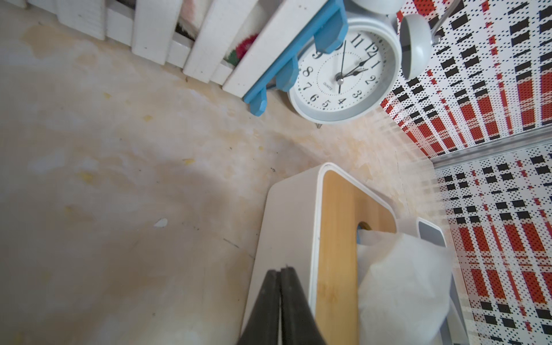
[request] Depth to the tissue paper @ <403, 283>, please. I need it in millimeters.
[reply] Somewhere near 115mm.
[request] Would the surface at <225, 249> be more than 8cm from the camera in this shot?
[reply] yes
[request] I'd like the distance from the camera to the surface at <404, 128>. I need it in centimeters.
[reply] Roughly 60.3cm.
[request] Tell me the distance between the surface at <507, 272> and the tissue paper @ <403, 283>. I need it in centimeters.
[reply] I get 74.5cm.
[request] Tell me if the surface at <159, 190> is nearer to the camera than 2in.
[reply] no
